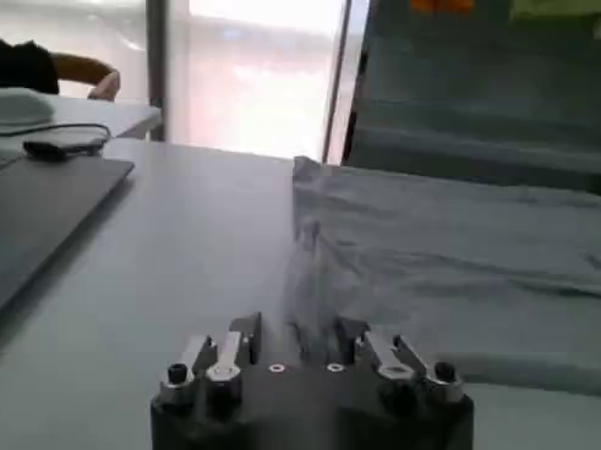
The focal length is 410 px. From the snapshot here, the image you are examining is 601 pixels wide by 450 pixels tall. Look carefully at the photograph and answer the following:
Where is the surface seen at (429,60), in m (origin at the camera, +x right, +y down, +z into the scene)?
(0.403, -0.519, 1.302)

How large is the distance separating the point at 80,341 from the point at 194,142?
155.4cm

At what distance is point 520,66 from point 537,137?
0.943ft

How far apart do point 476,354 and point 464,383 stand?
0.019 metres

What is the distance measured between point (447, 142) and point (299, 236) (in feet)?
2.670

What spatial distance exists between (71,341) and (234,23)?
150.7cm

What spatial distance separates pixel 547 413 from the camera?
199 millimetres

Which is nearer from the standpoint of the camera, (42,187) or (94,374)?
(94,374)

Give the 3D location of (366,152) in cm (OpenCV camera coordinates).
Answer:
(22.3, -24.8, 139.9)

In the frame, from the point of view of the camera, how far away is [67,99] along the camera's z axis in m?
0.660

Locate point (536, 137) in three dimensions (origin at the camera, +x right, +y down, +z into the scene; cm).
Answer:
(65.8, -24.4, 116.9)

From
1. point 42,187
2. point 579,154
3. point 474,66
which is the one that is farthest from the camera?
point 474,66

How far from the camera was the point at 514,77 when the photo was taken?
1322 millimetres

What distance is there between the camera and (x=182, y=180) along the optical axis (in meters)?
0.408

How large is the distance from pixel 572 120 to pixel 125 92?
163.3 centimetres

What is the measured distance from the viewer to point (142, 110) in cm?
65.7

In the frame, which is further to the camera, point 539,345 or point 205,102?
point 205,102

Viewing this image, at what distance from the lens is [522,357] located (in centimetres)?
22.2

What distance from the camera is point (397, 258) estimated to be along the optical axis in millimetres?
310

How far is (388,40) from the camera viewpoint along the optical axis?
4.199 feet

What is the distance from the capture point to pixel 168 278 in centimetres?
25.4

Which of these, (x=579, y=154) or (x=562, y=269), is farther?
(x=579, y=154)

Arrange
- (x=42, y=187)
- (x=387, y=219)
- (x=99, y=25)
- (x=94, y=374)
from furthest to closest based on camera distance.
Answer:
(x=99, y=25), (x=387, y=219), (x=42, y=187), (x=94, y=374)
